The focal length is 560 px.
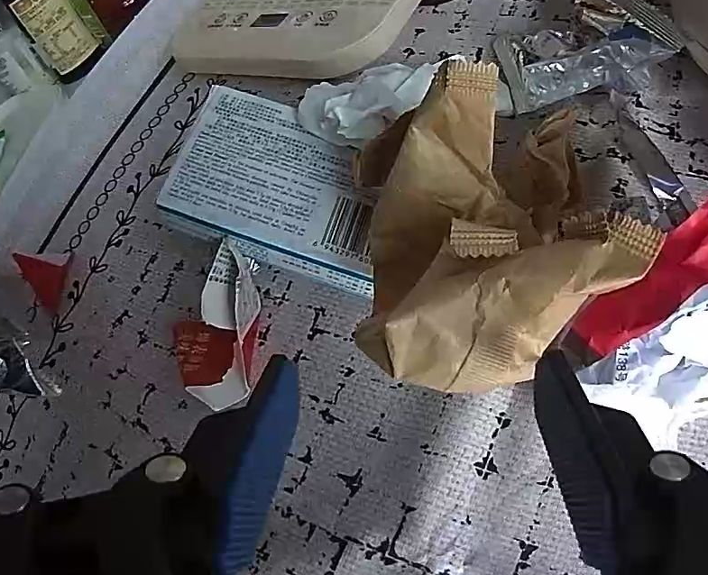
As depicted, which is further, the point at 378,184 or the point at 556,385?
the point at 378,184

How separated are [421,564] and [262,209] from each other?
139mm

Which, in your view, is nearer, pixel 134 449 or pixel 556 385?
pixel 556 385

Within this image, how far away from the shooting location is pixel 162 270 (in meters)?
0.276

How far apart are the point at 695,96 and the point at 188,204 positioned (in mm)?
234

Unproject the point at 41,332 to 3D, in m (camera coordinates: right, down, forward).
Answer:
(-0.183, 0.031, 0.288)

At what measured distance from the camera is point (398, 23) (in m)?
0.282

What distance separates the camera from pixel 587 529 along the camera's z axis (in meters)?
0.073

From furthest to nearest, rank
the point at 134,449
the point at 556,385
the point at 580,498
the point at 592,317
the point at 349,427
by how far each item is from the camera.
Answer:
the point at 134,449, the point at 349,427, the point at 592,317, the point at 556,385, the point at 580,498

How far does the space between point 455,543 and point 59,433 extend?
19.9cm

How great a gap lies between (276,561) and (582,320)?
5.47 inches

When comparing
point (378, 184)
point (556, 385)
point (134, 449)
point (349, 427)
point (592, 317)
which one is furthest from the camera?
point (134, 449)

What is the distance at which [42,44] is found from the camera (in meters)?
0.392

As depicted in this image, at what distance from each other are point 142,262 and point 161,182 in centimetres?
5.6

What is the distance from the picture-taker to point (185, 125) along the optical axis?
332mm

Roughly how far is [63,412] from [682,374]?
0.902 ft

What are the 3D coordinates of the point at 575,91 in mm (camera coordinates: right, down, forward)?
(98, -86, 220)

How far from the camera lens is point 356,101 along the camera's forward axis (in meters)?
0.199

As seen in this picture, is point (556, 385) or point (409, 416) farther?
point (409, 416)

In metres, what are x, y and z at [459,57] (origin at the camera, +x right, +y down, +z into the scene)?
(0.056, -0.124, 0.277)

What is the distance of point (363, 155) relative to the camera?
0.614ft

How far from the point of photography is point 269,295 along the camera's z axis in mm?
248

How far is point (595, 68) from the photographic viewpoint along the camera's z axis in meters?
0.202
